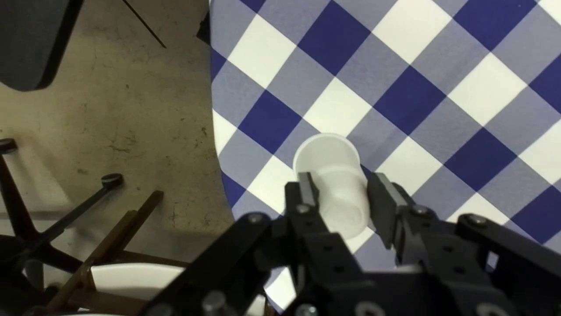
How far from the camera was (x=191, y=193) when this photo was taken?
4.135ft

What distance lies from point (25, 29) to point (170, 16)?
2.939 ft

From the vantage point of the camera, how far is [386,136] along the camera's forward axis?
0.937 ft

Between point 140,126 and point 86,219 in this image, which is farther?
point 86,219

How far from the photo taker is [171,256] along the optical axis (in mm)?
1368

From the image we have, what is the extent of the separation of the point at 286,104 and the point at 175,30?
93.5cm

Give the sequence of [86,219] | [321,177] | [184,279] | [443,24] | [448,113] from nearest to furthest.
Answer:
1. [184,279]
2. [321,177]
3. [443,24]
4. [448,113]
5. [86,219]

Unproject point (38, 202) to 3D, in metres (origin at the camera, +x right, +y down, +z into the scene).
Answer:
(-1.012, 0.184, 1.343)

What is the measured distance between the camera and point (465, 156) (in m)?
0.284

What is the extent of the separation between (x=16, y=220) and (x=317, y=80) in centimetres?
135.8

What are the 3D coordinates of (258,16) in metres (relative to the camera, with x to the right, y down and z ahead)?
(-0.018, -0.116, 0.265)

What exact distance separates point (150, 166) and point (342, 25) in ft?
3.721

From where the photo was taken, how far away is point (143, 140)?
1208 mm

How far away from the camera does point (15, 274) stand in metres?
0.880

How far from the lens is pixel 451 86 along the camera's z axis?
267 mm

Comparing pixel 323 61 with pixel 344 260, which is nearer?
pixel 344 260

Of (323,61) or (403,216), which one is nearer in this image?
(403,216)

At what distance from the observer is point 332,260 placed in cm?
9.3

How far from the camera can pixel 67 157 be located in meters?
1.264

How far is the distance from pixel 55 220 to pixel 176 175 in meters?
0.604

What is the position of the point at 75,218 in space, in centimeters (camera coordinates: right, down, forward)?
(-77.8, 22.7, 121.8)

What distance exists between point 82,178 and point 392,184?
1419 mm

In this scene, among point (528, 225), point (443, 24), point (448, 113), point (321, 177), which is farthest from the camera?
point (528, 225)
